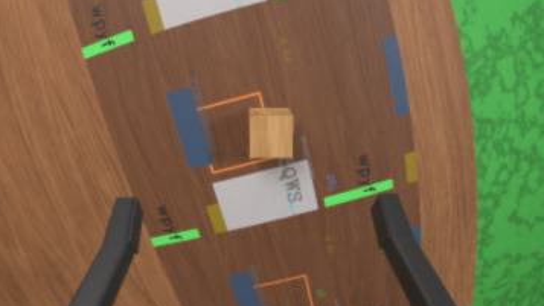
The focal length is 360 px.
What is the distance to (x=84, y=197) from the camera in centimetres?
32.2

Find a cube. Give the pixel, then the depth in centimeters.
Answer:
[270,133], 28.0 centimeters

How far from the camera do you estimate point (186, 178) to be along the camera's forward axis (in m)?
0.323

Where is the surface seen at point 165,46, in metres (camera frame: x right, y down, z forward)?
(-0.090, -0.092, 0.286)

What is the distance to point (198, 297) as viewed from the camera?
1.199 ft

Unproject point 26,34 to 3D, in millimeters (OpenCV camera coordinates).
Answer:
(-231, -114, 269)

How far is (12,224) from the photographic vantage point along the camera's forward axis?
32.7cm

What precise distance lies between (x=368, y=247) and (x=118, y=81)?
29.7cm

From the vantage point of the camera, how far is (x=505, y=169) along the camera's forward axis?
1.345m

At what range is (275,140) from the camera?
0.282m

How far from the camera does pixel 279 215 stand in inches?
13.40

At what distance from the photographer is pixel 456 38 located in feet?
0.986

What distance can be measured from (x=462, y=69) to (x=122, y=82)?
1.053ft
